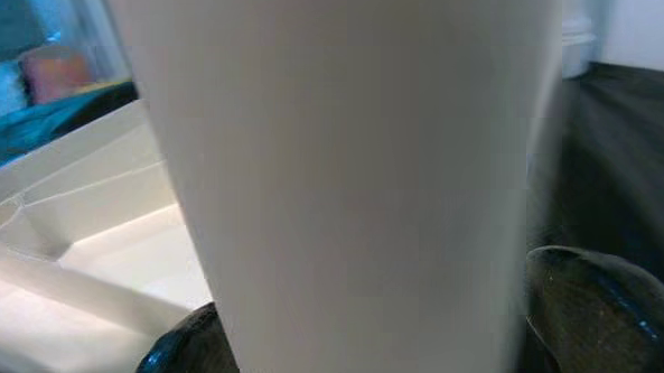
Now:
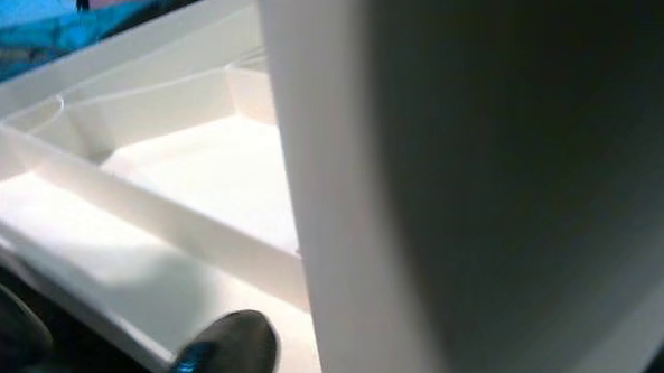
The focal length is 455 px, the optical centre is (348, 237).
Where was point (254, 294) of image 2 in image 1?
hidden
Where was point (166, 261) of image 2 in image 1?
[127, 348]
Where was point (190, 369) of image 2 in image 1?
on the gripper
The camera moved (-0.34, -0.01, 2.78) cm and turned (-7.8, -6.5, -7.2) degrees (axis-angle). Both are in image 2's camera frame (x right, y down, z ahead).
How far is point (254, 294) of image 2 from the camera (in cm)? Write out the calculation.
Same point in image 1: hidden, so can't triangulate
Depth ≈ 15.7 cm
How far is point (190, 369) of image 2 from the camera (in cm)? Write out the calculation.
Same point in image 1: it moves with the camera, so can't triangulate
Depth ≈ 7.1 cm
